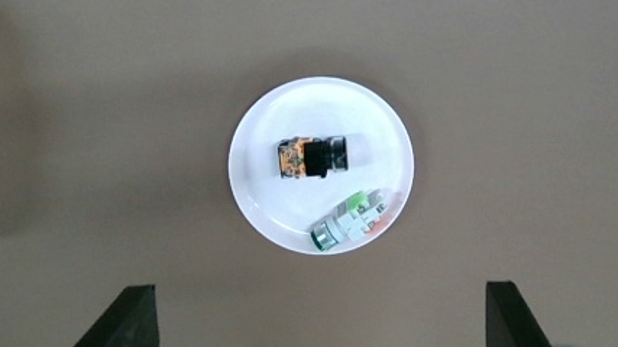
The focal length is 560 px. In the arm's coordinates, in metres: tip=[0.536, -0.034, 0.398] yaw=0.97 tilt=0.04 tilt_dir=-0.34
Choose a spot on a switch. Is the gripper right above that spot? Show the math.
Switch: at (313, 158)
Spot straight below the gripper: (338, 88)
Offset right in the picture ≈ -0.024 m
Offset up in the picture ≈ -0.064 m
Picture right, in the arm's axes = (cos(yaw), sin(yaw)) = (cos(0.97), sin(0.97)) = (0.565, 0.825)
Picture up, in the arm's axes = (-sin(yaw), cos(yaw)) = (-0.825, 0.565)
Move = offset right × picture right + offset up × picture up = -0.024 × (0.565, 0.825) + (-0.064) × (-0.825, 0.565) = (0.039, -0.056) m
Target = tip + move = (0.536, -0.034) + (0.039, -0.056) = (0.575, -0.090) m
Length of the move = √(0.039² + (-0.056)²) = 0.068 m
Lined up (within 0.02 m)? 0.068 ≥ 0.02, so no
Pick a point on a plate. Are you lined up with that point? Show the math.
Plate: at (255, 182)
Spot straight below the gripper: (338, 88)
Offset right in the picture ≈ -0.086 m
Offset up in the picture ≈ -0.098 m
Picture right, in the arm's axes = (cos(yaw), sin(yaw)) = (cos(0.97), sin(0.97)) = (0.565, 0.825)
Picture up, in the arm's axes = (-sin(yaw), cos(yaw)) = (-0.825, 0.565)
Move = offset right × picture right + offset up × picture up = -0.086 × (0.565, 0.825) + (-0.098) × (-0.825, 0.565) = (0.032, -0.126) m
Target = tip + move = (0.536, -0.034) + (0.032, -0.126) = (0.568, -0.160) m
Length of the move = √(0.032² + (-0.126)²) = 0.130 m
Lined up (within 0.02 m)? 0.130 ≥ 0.02, so no
